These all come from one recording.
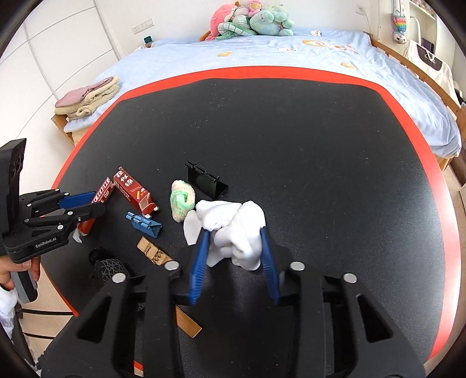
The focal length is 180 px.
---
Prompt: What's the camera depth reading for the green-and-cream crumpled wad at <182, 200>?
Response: 15.1 cm.

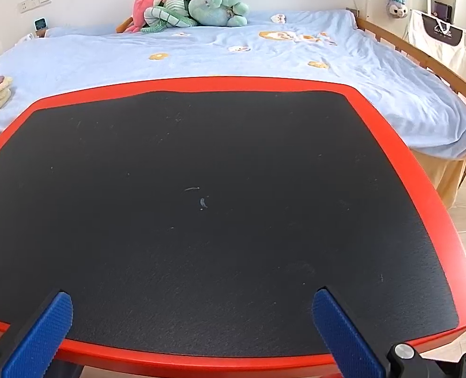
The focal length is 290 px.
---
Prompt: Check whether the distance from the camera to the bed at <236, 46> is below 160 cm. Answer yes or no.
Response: Yes.

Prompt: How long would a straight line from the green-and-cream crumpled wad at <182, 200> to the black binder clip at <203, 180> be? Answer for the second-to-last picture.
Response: 2.6 cm.

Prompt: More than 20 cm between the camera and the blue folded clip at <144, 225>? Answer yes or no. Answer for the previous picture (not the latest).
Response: No.

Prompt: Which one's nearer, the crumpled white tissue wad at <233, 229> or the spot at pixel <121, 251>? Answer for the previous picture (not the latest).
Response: The crumpled white tissue wad at <233, 229>.

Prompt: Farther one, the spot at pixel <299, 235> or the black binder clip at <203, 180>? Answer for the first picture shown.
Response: The black binder clip at <203, 180>.

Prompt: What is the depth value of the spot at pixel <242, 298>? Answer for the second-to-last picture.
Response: 11.3 cm.

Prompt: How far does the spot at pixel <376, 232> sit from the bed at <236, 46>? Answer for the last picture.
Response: 89.4 cm.

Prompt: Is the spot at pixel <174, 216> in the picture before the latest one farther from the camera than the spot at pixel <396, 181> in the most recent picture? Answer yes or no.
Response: No.

